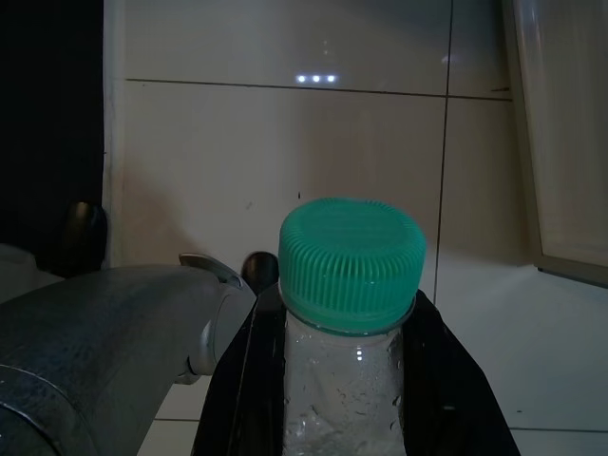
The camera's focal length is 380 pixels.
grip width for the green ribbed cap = 0.03 metres.
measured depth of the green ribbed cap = 0.07 metres.
